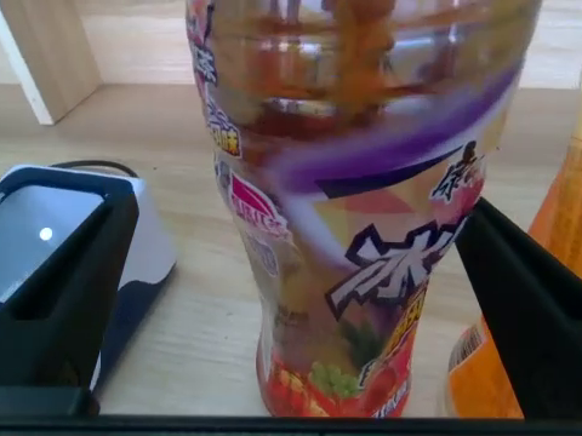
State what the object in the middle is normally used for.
Holding a drink
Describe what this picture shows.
A plastic drink bottle with a colourful label stands between two black gripper fingers, with a white and dark device on the left and an orange object on the right.
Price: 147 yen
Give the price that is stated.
147 yen
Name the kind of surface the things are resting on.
They are on a light wooden surface.
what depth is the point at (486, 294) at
102 mm.
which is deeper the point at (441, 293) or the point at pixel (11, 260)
The point at (441, 293).
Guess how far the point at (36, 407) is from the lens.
55 mm.
